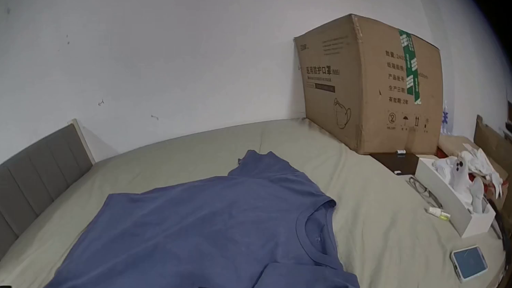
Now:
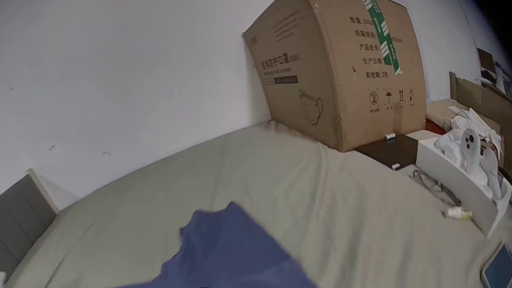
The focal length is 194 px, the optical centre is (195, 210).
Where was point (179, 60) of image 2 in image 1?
[236, 49]
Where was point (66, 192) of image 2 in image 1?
[107, 146]
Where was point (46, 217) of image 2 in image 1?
[85, 166]
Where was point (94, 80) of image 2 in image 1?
[154, 50]
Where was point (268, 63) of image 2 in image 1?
[312, 70]
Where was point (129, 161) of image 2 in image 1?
[173, 128]
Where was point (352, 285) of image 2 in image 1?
[350, 232]
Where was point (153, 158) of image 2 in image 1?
[196, 129]
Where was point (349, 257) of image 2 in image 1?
[350, 216]
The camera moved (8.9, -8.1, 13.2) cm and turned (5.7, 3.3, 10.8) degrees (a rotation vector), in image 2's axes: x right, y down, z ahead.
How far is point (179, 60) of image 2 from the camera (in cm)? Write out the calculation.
In image 1: (236, 49)
Lens distortion: too large to triangulate
Estimated depth ≈ 77.3 cm
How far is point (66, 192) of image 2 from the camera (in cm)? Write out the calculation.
In image 1: (107, 146)
Lens distortion: too large to triangulate
Estimated depth ≈ 113.5 cm
